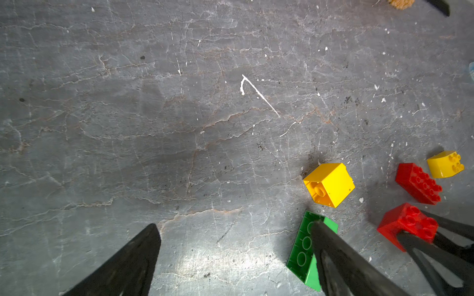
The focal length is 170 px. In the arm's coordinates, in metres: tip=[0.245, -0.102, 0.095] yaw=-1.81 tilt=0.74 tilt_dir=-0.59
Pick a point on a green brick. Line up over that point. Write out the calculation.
Green brick: pixel (302, 261)
Going straight down, the gripper lands at: (212, 211)
Offset right in the image: about 0.095 m
Offset up in the image: about -0.050 m
Image right, in the arm's axes = (cos(yaw), sin(yaw)) = (cos(-1.81), sin(-1.81)) = (-0.237, -0.972)
Image up, in the arm's axes = (-sin(yaw), cos(yaw)) = (0.972, -0.237)
Move = offset right * image right + offset up * image up = 0.095 * (-0.237, -0.972) + (-0.050) * (0.972, -0.237) = (-0.071, -0.080) m
Target = tip + move = (0.245, -0.102) + (-0.071, -0.080) = (0.174, -0.182) m
Distance to move = sqrt((-0.071)^2 + (-0.080)^2) = 0.107 m
Already lined up (within 0.02 m)? 0.107 >= 0.02, so no
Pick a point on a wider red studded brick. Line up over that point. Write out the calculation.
Wider red studded brick: pixel (415, 181)
Going straight down, the gripper lands at: (212, 211)
Offset right in the image: about 0.290 m
Offset up in the image: about 0.025 m
Image right, in the arm's axes = (cos(yaw), sin(yaw)) = (cos(-1.81), sin(-1.81)) = (-0.237, -0.972)
Image up, in the arm's axes = (-sin(yaw), cos(yaw)) = (0.972, -0.237)
Move = offset right * image right + offset up * image up = 0.290 * (-0.237, -0.972) + 0.025 * (0.972, -0.237) = (-0.044, -0.288) m
Target = tip + move = (0.245, -0.102) + (-0.044, -0.288) = (0.201, -0.390) m
Distance to move = sqrt((-0.044)^2 + (-0.288)^2) = 0.291 m
Already lined up (within 0.02 m)? 0.291 >= 0.02, so no
